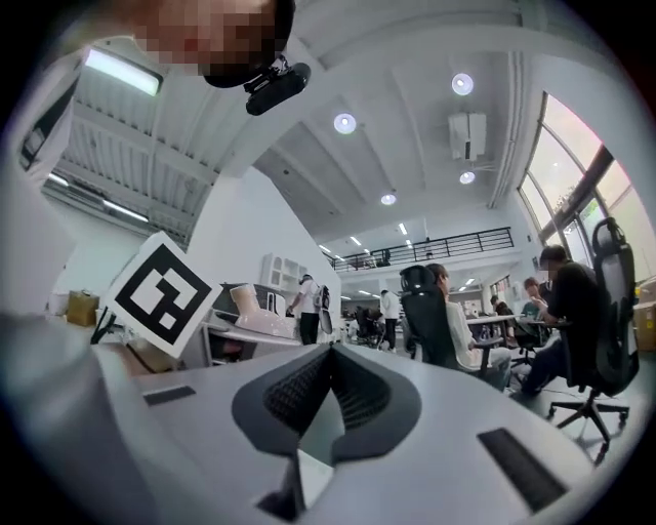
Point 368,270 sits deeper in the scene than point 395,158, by 1.79 meters.
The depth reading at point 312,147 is 4.48 meters.
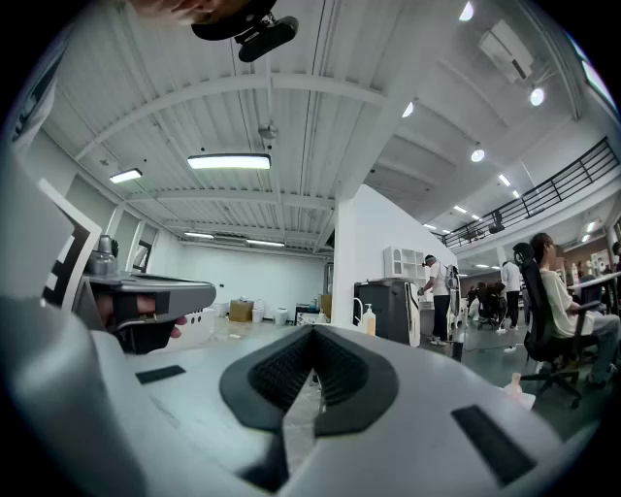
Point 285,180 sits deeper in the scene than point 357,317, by 0.50 meters.
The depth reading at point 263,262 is 5.19 meters.
